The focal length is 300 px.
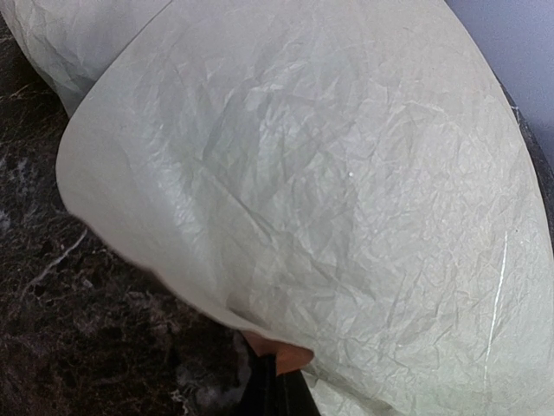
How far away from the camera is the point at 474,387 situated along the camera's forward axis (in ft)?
0.44

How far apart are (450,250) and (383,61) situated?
0.13 metres

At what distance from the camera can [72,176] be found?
9.6 cm

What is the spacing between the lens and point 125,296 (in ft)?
0.29

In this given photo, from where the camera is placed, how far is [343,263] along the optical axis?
0.419 feet

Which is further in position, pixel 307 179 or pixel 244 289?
pixel 307 179

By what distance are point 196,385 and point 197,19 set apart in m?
0.17

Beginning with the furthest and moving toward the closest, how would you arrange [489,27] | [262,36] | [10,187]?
[489,27] → [262,36] → [10,187]

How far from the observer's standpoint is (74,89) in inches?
4.40

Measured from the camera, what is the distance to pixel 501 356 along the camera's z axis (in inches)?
5.79

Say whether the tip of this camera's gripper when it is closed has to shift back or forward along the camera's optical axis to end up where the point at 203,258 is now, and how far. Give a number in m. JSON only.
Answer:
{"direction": "forward", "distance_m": 0.018}

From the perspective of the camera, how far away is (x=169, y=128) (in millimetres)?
121

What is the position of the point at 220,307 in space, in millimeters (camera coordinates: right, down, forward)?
(-19, 37, 108)

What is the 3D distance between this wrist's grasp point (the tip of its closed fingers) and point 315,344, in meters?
0.02

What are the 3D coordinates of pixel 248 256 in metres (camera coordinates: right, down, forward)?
(-0.008, 0.019, 0.115)

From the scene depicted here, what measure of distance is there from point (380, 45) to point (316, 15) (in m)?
0.05

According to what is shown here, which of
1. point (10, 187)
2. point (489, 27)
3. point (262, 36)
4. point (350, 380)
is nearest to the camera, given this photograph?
point (10, 187)

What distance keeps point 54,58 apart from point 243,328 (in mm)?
152

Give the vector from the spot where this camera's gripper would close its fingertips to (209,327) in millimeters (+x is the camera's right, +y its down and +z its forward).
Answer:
(-23, -13, 3)

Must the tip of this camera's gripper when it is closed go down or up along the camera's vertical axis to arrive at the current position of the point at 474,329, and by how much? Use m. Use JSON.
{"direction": "down", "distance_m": 0.024}

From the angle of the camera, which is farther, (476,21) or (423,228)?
(476,21)

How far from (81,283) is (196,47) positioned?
124mm

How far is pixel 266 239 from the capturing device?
0.12 metres

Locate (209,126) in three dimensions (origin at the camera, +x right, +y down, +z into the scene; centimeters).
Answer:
(-2.7, -3.6, 12.6)

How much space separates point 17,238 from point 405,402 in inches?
7.13

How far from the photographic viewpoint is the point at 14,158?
86mm

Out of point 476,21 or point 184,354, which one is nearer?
point 184,354
